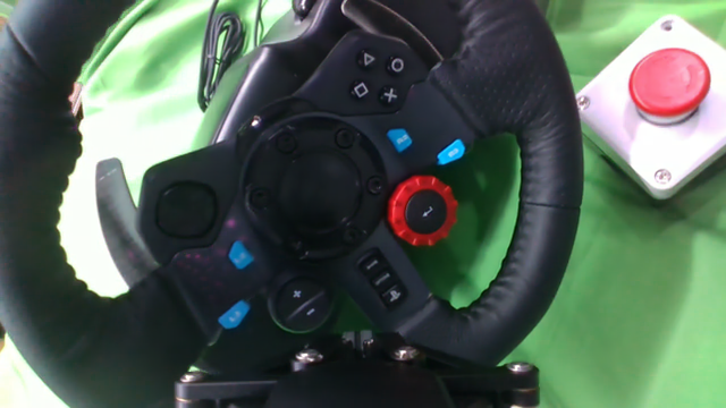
closest between pixel (58, 348) and the red dial near (423, 211): pixel (58, 348)
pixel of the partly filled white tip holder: Partly filled white tip holder not found.
dist pixel (480, 64) to pixel (366, 87) (cm): 6
est. distance pixel (36, 391) to pixel (49, 31) (cm): 52
